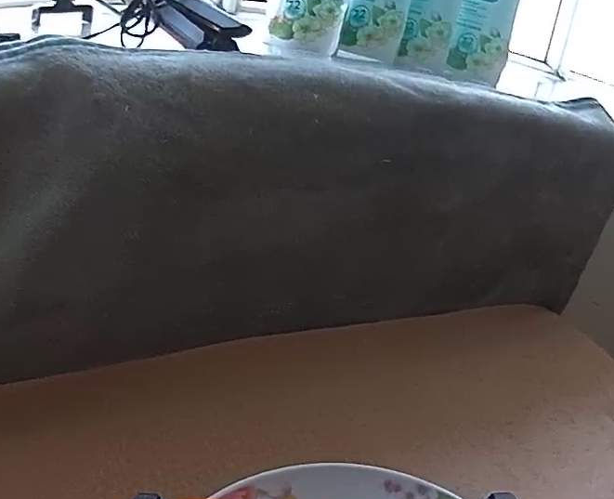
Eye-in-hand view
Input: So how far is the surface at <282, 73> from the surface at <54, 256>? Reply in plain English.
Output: The surface at <282, 73> and the surface at <54, 256> sit about 0.152 m from each other.
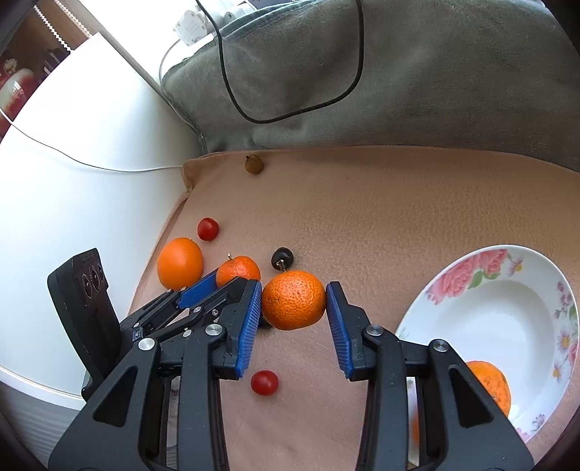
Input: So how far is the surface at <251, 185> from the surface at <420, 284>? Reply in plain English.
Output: The surface at <251, 185> and the surface at <420, 284> sit about 0.262 m from each other.
